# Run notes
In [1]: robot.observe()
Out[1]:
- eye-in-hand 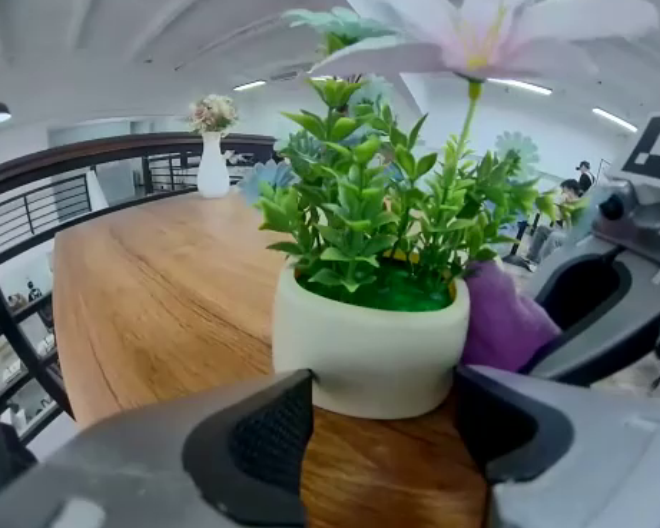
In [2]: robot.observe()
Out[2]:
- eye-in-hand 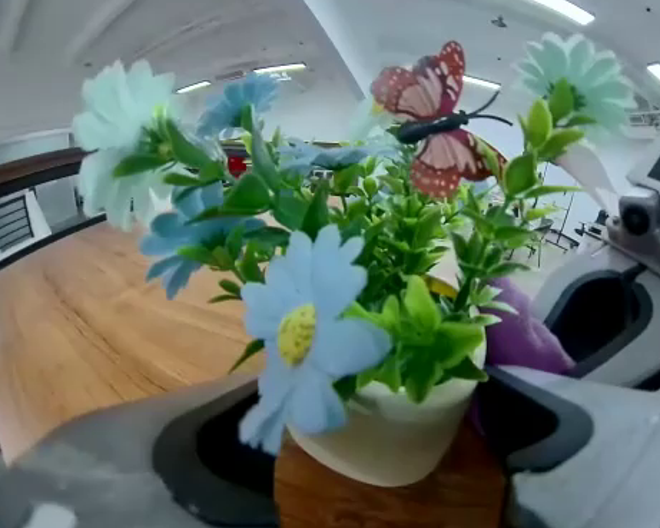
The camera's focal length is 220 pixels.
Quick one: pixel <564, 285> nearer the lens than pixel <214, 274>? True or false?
True.
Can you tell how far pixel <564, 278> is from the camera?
0.091 m.
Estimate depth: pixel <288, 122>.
4.467 m.
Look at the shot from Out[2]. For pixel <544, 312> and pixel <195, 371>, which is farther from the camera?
Pixel <195, 371>.
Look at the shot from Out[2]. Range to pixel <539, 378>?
0.056 m.
